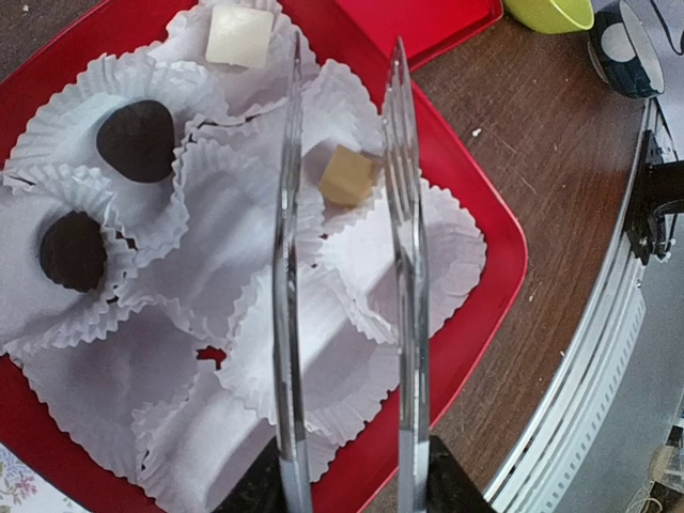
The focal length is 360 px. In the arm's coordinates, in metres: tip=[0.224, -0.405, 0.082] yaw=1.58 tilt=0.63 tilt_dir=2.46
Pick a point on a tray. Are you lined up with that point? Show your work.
Tray: pixel (120, 26)
Going straight down, the gripper lands at: (298, 400)
Error right in the picture ≈ -0.081 m
Error up in the picture ≈ 0.139 m
Picture right, in the arm's axes = (cos(yaw), sin(yaw)) = (cos(1.58), sin(1.58)) = (-0.009, 1.000)
Picture up, in the arm's axes = (-sin(yaw), cos(yaw)) = (-1.000, -0.009)
Move = error right * picture right + error up * picture up = -0.081 * (-0.009, 1.000) + 0.139 * (-1.000, -0.009) = (-0.138, -0.082) m
New position = tip + move = (0.224, -0.405) + (-0.138, -0.082) = (0.086, -0.487) m
Distance to move = sqrt((-0.138)^2 + (-0.082)^2) = 0.161 m
Lined up (within 0.02 m)? 0.161 >= 0.02, so no
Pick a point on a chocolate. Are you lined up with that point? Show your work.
Chocolate: pixel (136, 138)
Going straight down, the gripper lands at: (298, 400)
Error right in the picture ≈ -0.068 m
Error up in the picture ≈ 0.102 m
Picture right, in the arm's axes = (cos(yaw), sin(yaw)) = (cos(1.58), sin(1.58)) = (-0.009, 1.000)
Picture up, in the arm's axes = (-sin(yaw), cos(yaw)) = (-1.000, -0.009)
Move = error right * picture right + error up * picture up = -0.068 * (-0.009, 1.000) + 0.102 * (-1.000, -0.009) = (-0.101, -0.069) m
New position = tip + move = (0.224, -0.405) + (-0.101, -0.069) = (0.123, -0.474) m
Distance to move = sqrt((-0.101)^2 + (-0.069)^2) = 0.122 m
Lined up (within 0.02 m)? 0.122 >= 0.02, so no
